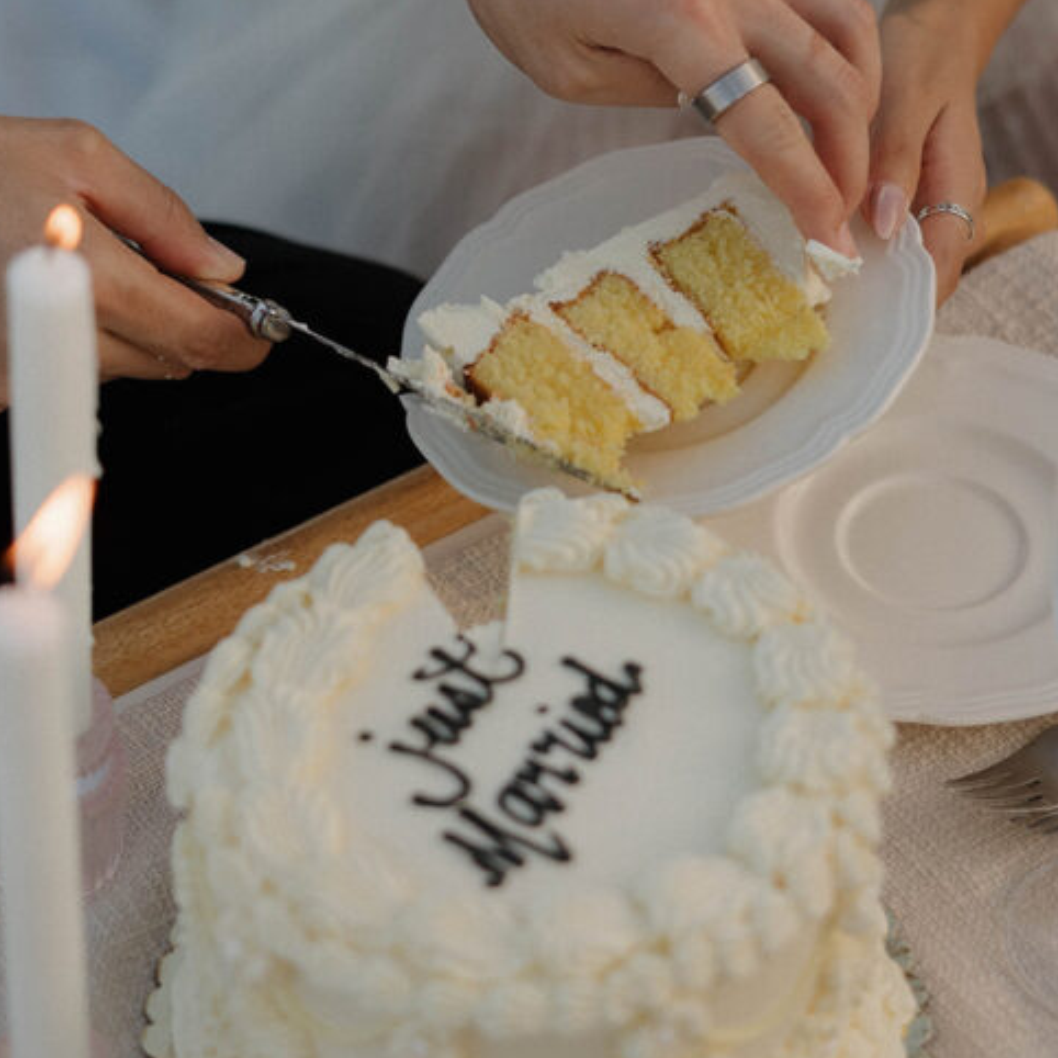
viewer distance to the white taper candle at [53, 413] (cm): 80
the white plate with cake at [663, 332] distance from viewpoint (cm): 112
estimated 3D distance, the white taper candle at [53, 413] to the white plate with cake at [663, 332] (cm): 36
